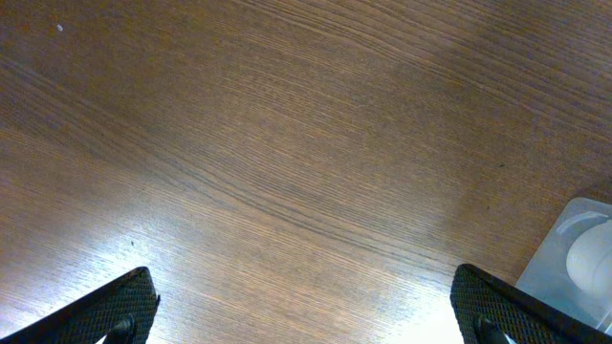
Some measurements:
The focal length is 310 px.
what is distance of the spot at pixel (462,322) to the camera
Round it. Approx. 9 centimetres.
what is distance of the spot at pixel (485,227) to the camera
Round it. Approx. 27 centimetres.
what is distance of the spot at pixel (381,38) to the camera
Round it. Approx. 24 centimetres.
